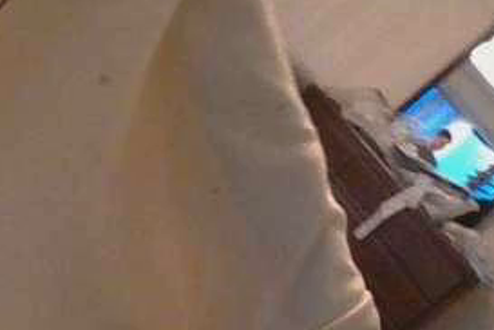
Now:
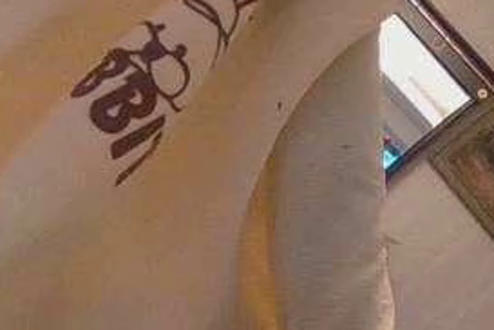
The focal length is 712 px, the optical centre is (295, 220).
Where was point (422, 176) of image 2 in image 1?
out of view
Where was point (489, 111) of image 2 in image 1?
out of view
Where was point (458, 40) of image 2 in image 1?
out of view
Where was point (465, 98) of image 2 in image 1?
out of view
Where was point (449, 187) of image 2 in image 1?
out of view
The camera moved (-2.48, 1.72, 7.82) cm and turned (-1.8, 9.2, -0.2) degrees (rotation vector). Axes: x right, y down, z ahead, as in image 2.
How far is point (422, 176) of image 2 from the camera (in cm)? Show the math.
Same point in image 1: out of view, so can't triangulate
Depth by eye ~ 353.7 cm
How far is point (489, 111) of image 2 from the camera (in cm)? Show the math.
Same point in image 1: out of view, so can't triangulate
Depth by eye ~ 350.5 cm
